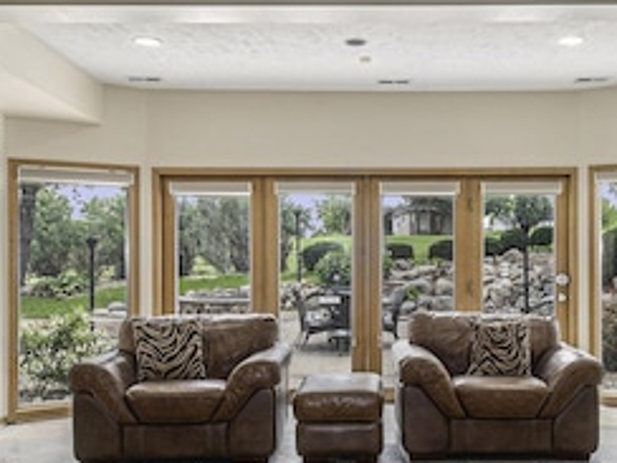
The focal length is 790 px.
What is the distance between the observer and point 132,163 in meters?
7.25

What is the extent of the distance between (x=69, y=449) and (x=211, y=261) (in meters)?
2.23

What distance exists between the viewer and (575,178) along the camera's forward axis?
7.03 m

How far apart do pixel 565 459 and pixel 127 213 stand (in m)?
4.31

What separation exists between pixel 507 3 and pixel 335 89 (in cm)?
352

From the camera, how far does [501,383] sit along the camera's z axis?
203 inches

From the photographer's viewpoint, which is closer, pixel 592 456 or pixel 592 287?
pixel 592 456

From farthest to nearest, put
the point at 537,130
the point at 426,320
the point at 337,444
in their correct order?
the point at 537,130 > the point at 426,320 > the point at 337,444

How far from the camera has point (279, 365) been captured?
5311mm

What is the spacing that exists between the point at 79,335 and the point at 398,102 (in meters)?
3.45

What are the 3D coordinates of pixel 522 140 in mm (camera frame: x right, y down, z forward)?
(1965, -824, 7102)

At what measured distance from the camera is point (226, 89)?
728 cm

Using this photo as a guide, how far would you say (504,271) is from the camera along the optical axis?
23.6 feet

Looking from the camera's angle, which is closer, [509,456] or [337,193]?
[509,456]

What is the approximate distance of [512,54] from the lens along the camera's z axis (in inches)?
228

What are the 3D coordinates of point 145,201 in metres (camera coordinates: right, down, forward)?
(-1.42, -0.26, 7.30)

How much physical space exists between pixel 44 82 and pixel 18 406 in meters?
2.66

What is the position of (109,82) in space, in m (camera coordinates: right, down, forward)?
(-1.65, -1.26, 7.06)

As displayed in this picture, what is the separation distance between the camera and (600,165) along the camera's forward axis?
6.90 meters

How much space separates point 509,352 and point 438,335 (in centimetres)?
58

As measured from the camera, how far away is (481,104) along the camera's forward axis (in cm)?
716

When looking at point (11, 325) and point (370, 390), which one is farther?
point (11, 325)

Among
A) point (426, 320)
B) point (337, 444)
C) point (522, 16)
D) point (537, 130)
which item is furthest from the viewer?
point (537, 130)
